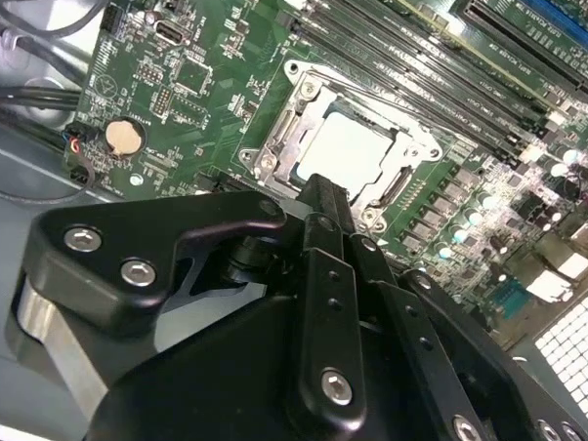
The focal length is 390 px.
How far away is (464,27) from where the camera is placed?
0.196m

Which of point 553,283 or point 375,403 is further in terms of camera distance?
point 553,283

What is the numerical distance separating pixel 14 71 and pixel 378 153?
0.724 ft

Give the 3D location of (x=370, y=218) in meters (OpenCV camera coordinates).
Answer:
(0.048, -0.002, 0.242)

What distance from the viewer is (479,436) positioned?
65 mm

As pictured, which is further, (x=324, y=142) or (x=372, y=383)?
(x=324, y=142)

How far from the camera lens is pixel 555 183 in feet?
0.771

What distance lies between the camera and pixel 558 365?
0.740ft

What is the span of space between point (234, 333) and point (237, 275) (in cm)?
3.6

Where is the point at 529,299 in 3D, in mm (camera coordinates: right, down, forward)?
(161, 54, 261)

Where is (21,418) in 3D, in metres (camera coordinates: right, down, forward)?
(-0.084, 0.061, 0.119)

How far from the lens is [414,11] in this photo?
0.192m

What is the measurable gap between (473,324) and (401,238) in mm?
149

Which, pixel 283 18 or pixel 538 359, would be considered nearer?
pixel 283 18

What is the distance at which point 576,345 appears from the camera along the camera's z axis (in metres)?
0.221

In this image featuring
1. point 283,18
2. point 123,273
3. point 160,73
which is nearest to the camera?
point 123,273

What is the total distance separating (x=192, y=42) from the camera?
0.665 feet

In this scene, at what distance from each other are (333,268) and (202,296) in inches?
1.43

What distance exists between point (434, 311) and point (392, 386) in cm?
3.6

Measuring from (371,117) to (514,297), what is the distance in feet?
0.535

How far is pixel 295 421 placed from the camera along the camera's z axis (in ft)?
0.199

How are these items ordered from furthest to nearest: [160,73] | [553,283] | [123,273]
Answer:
[553,283], [160,73], [123,273]

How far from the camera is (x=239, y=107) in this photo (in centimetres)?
21.8
